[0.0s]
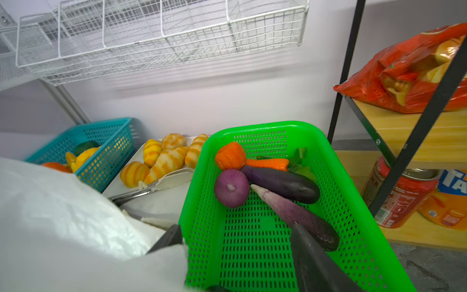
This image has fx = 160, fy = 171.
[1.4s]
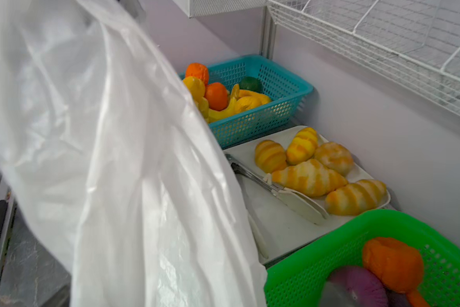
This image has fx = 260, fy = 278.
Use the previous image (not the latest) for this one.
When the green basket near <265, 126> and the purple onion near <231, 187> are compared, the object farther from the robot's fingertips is the green basket.
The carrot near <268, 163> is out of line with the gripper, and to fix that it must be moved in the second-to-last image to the left.
